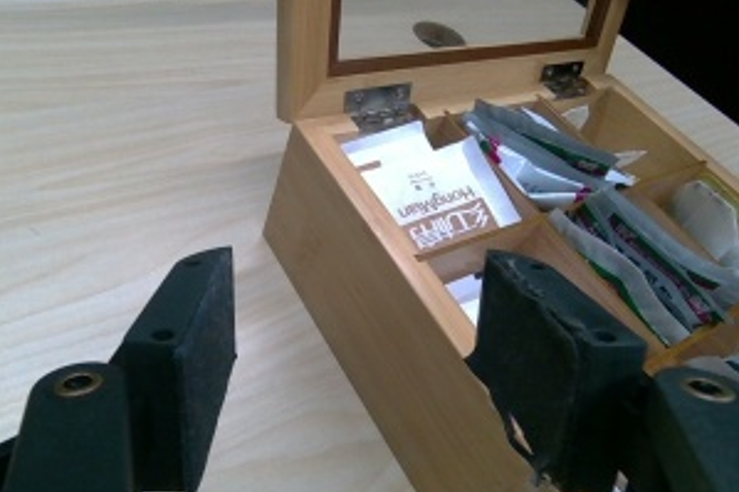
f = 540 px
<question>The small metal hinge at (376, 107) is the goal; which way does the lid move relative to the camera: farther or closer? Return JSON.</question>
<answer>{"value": "closer"}</answer>
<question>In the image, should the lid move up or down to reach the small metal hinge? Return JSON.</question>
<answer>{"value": "down"}</answer>
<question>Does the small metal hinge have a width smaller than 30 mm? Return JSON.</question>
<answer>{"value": true}</answer>
